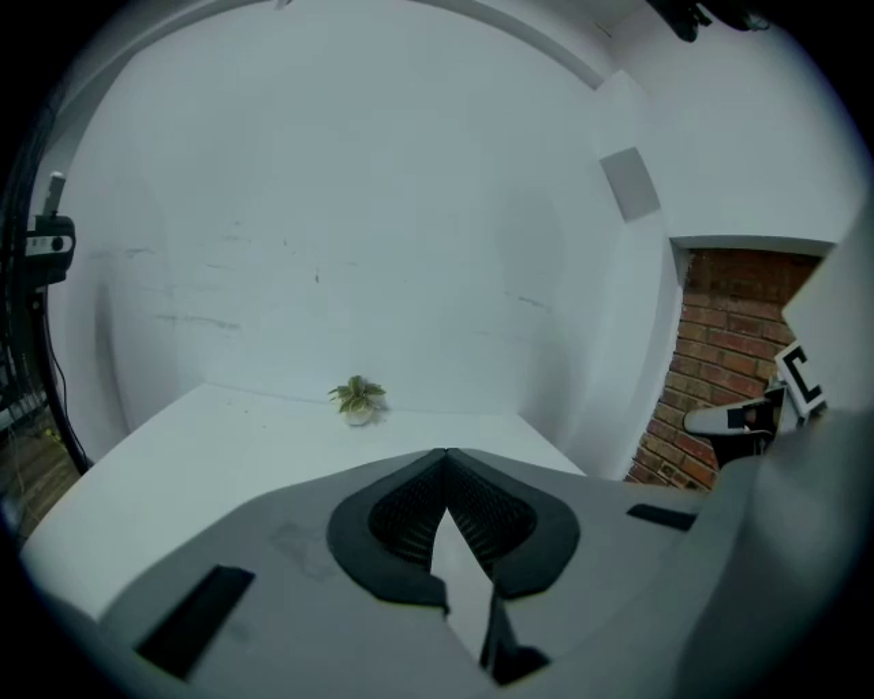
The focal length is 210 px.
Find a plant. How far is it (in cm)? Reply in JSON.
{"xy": [357, 396], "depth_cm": 33.7}
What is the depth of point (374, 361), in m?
0.40
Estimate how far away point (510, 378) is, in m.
0.50
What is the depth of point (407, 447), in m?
0.33
